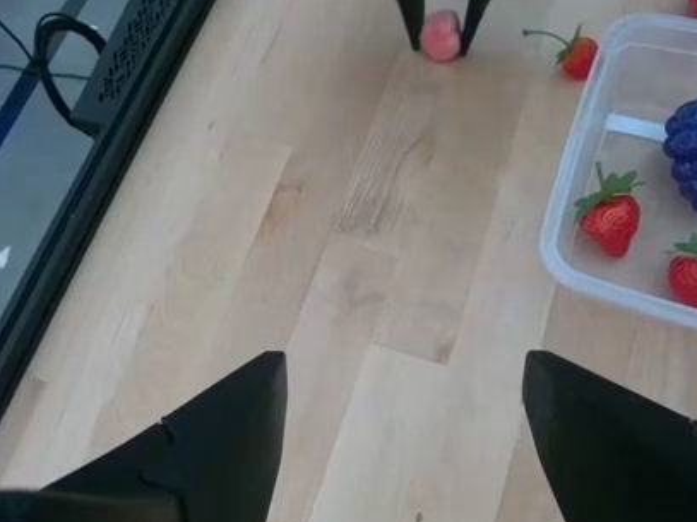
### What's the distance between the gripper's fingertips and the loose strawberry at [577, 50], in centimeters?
32.8

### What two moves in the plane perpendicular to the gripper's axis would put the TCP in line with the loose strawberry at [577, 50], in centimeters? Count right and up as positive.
(13.0, 7.7)

